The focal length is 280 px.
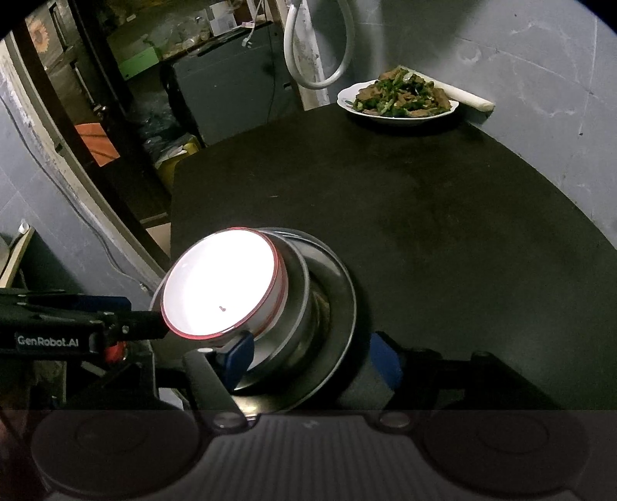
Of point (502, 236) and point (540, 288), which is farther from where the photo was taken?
point (502, 236)

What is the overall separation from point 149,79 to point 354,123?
1636 mm

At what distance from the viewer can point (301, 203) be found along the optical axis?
317 millimetres

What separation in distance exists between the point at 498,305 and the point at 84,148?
102.1cm

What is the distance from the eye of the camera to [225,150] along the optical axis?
443mm

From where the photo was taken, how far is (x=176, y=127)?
136.9 cm

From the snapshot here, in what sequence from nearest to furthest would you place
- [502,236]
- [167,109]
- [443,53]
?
[502,236] < [443,53] < [167,109]

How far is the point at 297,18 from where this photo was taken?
51.0cm

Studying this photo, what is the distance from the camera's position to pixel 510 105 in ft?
0.908

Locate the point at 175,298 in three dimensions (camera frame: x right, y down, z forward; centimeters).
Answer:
(-8.3, 2.1, 16.1)

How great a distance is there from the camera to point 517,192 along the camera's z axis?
26.6 cm

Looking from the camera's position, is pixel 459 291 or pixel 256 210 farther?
pixel 256 210

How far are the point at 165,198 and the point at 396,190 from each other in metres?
1.642

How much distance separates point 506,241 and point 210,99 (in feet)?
3.451

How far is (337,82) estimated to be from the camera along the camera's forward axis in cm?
65.0

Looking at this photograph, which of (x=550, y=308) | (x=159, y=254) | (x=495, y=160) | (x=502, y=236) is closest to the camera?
(x=550, y=308)

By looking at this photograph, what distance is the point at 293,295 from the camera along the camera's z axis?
158mm

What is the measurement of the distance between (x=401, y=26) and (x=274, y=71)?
0.659 metres

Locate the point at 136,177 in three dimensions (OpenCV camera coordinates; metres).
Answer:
(-1.015, -0.501, 1.381)

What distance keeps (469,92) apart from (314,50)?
445 mm

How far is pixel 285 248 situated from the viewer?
0.176 metres

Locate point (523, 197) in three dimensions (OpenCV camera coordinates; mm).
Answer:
(249, -78, 261)

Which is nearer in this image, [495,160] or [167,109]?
[495,160]
